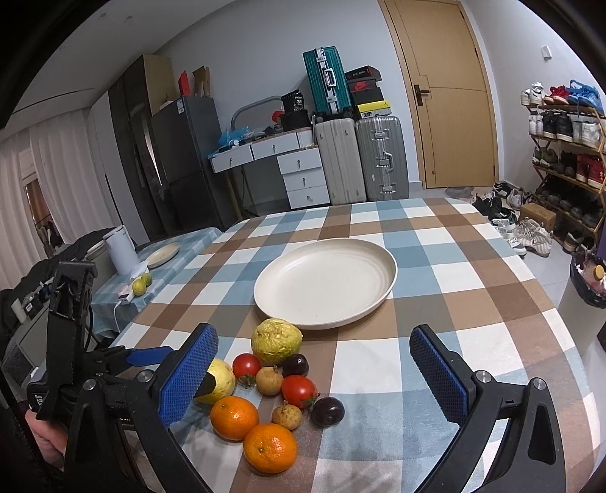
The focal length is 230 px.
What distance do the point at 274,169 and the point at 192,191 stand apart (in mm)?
965

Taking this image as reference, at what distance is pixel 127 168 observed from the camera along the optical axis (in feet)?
7.546

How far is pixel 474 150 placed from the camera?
2.127 m

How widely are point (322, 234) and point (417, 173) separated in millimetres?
2480

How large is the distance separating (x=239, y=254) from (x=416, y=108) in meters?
2.667

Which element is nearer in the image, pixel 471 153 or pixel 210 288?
pixel 210 288

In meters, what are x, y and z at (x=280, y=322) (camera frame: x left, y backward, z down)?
(0.035, -0.240, 0.064)

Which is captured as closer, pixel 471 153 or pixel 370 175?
pixel 370 175

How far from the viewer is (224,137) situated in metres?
2.133

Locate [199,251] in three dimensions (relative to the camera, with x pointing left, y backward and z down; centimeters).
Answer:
(54.6, -101.6, -5.3)

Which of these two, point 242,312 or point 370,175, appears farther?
point 370,175

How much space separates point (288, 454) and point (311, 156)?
2051 millimetres

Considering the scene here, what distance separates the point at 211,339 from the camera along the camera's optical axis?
103 mm

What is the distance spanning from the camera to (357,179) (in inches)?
75.36

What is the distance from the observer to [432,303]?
0.881ft

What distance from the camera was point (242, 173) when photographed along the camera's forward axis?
2550mm

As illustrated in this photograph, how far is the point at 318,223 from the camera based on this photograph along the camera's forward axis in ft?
1.940

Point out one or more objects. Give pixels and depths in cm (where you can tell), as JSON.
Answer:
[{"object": "side table", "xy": [169, 266], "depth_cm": 86.0}, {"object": "bin", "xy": [587, 281]}, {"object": "white kettle", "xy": [120, 250], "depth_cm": 92.0}, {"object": "shoe rack", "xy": [564, 159]}, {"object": "empty cream plate", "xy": [326, 283], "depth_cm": 35.5}]
